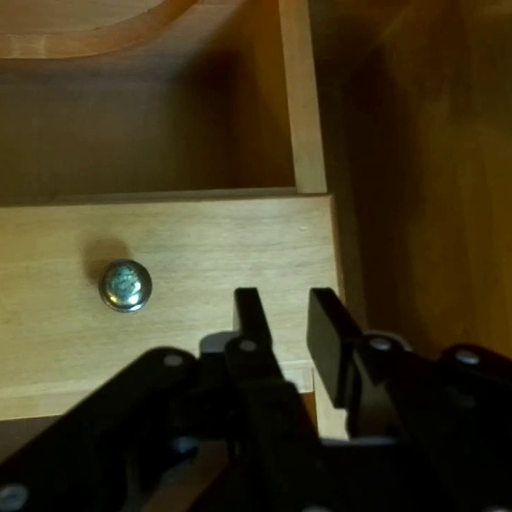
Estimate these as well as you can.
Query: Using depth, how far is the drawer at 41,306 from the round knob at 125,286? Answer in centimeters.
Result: Around 4.2 cm.
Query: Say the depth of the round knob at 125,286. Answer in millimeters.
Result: Estimated at 225 mm.
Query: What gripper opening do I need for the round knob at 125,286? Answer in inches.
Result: I'd estimate 0.9 in.
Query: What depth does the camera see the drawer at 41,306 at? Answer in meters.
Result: Somewhere near 0.235 m.
